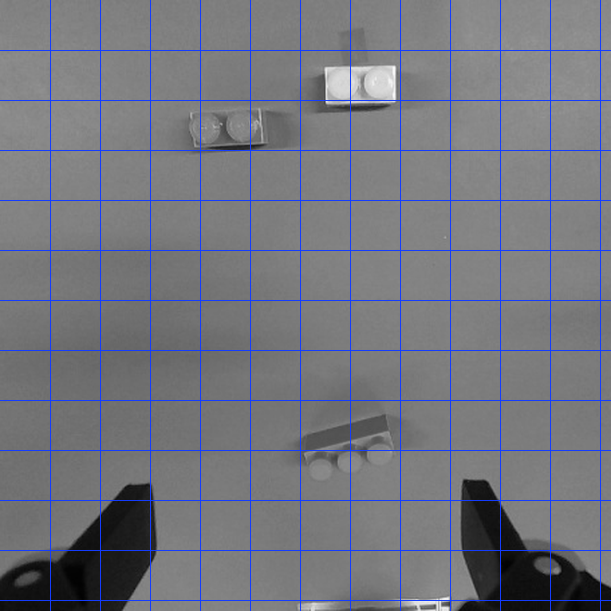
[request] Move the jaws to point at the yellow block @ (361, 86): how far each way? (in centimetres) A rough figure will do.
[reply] 3 cm to the right and 22 cm up
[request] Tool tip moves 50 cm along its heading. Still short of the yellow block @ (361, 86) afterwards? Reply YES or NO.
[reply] NO
